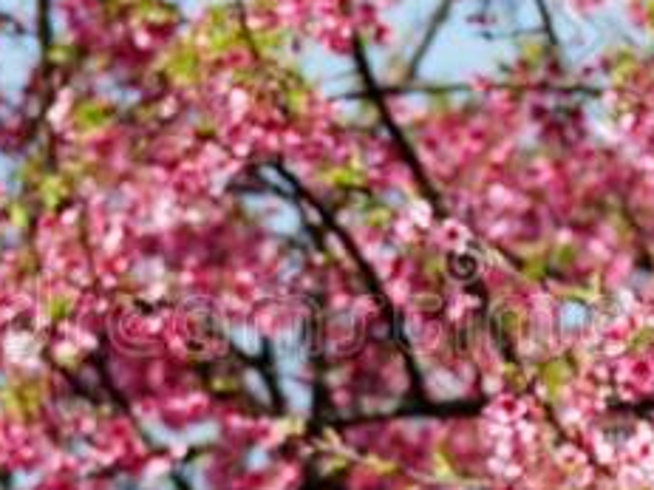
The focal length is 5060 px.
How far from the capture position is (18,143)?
19568mm

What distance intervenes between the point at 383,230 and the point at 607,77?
3.56ft

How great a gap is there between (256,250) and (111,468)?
4.99 ft

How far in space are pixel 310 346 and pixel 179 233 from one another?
73cm

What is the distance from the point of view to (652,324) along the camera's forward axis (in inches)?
581

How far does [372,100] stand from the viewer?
1830 centimetres

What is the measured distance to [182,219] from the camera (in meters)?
18.0

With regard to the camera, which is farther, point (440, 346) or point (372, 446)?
point (372, 446)

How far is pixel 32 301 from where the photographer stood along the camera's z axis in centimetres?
1770

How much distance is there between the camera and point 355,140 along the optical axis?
18.1 m

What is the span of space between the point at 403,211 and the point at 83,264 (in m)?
1.33

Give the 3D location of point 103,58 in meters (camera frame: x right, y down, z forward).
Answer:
(-0.85, -0.71, 19.24)

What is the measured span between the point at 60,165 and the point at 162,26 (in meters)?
0.77

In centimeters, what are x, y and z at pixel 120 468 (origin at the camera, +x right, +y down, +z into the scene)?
(-76, 83, 1868)

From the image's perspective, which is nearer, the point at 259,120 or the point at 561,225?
the point at 259,120

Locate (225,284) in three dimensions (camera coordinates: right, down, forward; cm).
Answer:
(-39, 15, 1919)

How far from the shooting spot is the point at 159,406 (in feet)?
62.1

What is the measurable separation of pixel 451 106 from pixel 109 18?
2156 mm

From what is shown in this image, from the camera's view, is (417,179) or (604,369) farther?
(417,179)

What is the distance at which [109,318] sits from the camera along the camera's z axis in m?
18.0

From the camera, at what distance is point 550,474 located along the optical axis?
14767 millimetres
